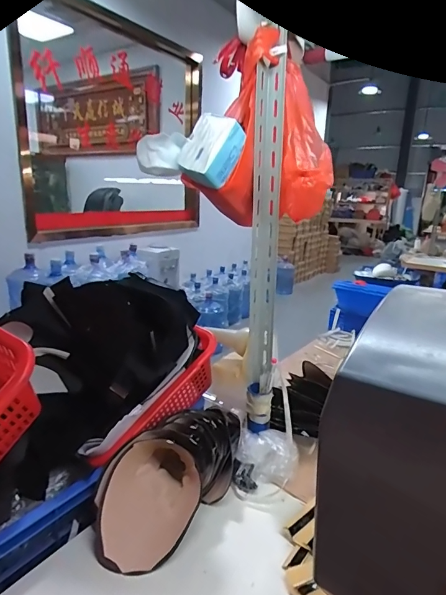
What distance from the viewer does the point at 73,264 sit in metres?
2.374

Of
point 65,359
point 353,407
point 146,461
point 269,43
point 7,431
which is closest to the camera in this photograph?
point 353,407

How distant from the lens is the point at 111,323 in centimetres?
70.3

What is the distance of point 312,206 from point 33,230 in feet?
7.130

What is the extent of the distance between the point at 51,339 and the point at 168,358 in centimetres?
23.1

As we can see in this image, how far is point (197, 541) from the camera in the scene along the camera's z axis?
0.545m

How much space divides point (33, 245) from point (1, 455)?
210.5 centimetres

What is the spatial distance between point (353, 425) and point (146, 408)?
1.804ft

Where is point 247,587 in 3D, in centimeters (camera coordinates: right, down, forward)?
(3.1, 36.4, 48.5)

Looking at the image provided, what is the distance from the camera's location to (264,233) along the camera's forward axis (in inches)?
25.47

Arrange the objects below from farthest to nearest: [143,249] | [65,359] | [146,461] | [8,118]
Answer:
[143,249] → [8,118] → [65,359] → [146,461]

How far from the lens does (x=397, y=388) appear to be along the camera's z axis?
132mm

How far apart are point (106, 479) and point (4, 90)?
2284mm

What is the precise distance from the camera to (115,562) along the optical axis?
505 mm

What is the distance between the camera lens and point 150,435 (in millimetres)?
626

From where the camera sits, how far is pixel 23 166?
2368mm

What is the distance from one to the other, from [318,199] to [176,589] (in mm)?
552

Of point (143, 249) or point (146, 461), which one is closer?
point (146, 461)

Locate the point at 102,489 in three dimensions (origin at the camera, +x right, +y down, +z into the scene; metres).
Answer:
(-0.175, 0.279, 0.561)

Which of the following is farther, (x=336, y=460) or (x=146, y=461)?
(x=146, y=461)

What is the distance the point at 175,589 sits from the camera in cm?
48.6

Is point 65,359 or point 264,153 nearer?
point 264,153

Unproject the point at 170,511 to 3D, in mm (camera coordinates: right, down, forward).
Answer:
(-78, 316, 572)
